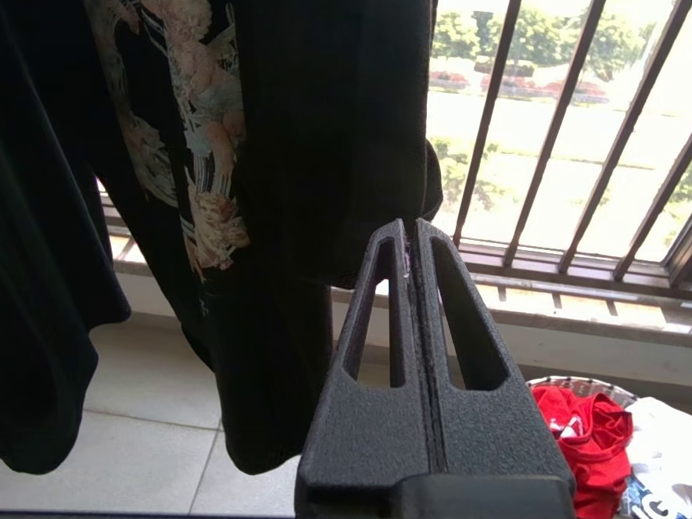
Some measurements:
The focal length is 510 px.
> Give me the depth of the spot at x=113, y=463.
Approximately 1.123 metres
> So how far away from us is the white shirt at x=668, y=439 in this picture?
Approximately 0.812 metres
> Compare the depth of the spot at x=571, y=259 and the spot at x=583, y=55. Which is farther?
The spot at x=571, y=259
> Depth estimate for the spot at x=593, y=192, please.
Approximately 0.984 metres
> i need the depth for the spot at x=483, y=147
Approximately 0.950 metres
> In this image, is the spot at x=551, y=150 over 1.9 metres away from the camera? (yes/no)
No
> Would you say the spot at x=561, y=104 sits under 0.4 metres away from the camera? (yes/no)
No
